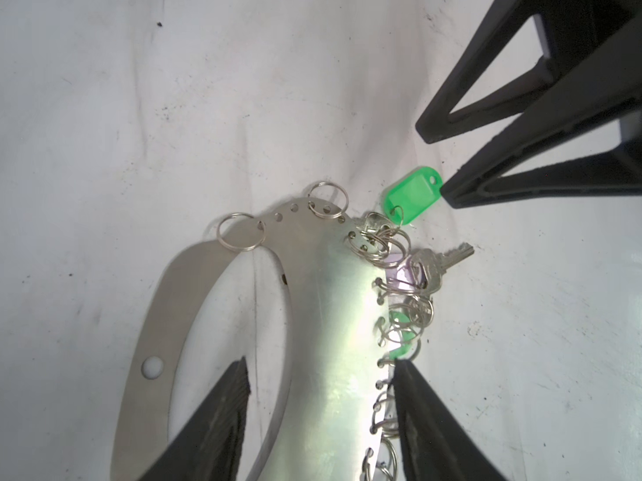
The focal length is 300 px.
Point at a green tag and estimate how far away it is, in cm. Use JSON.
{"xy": [415, 191], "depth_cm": 18.0}
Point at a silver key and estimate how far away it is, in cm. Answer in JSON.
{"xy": [430, 264], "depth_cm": 18.2}
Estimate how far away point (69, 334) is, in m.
0.12
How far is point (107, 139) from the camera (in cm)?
14.3
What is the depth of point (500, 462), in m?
0.17
